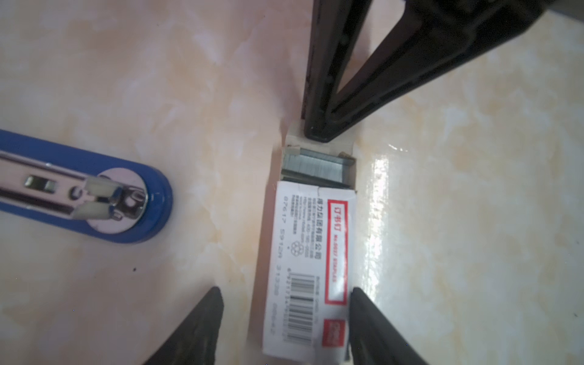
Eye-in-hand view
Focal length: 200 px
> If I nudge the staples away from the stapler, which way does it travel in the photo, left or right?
Right.
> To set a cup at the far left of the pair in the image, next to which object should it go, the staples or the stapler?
The stapler.
